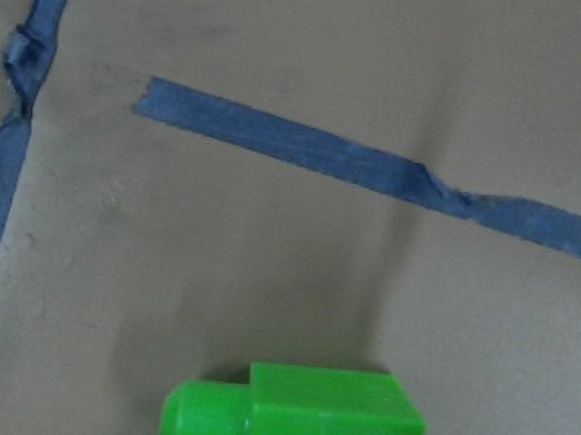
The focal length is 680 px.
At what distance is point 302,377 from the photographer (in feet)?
0.54

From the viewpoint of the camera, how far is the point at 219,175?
170 mm

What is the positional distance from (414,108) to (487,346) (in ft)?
0.21

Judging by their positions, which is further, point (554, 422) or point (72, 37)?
point (554, 422)

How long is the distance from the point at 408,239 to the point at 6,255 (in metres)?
0.10

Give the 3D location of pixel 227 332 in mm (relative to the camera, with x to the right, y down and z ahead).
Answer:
(-16, 30, 175)

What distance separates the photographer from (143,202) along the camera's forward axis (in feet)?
0.56

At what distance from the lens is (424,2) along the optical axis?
169 millimetres

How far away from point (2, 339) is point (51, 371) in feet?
0.05

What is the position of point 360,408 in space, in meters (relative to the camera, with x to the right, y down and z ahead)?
(0.015, 0.042, 0.150)

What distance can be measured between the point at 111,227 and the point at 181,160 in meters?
0.03

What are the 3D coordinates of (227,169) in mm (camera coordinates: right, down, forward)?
(-16, -12, 170)

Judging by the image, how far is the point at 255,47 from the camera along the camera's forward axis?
0.17 metres

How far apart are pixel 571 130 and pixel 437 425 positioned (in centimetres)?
8.3

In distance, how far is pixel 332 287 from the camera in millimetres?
175

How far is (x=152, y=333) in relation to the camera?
17.3cm

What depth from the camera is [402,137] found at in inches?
6.80

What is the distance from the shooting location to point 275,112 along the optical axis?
0.556 feet

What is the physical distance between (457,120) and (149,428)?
0.370 feet
